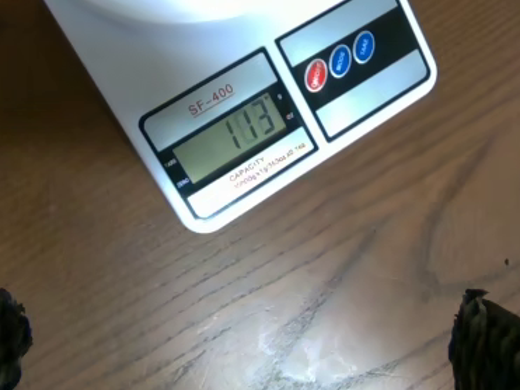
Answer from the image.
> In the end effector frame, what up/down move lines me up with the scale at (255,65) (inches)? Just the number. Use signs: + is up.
+0.8
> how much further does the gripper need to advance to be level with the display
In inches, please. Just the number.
5.0
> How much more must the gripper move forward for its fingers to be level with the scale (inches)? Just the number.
5.4
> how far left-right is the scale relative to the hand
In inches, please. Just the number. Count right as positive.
+0.2
